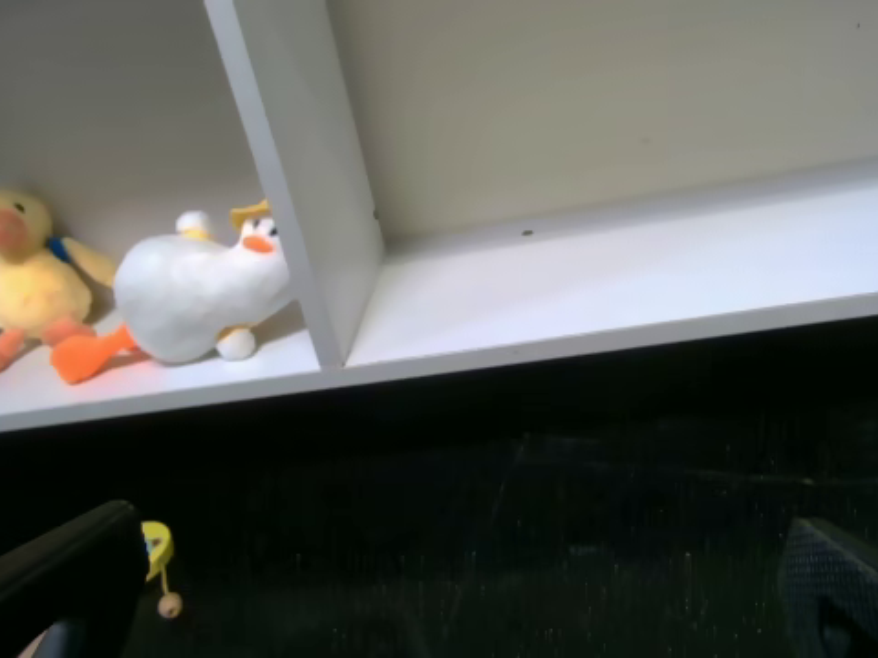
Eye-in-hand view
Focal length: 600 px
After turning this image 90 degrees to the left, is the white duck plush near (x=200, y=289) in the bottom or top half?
Bottom

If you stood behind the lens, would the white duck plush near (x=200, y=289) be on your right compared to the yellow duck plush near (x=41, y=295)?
Yes

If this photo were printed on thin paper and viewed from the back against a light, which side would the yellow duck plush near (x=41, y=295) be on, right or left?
Right

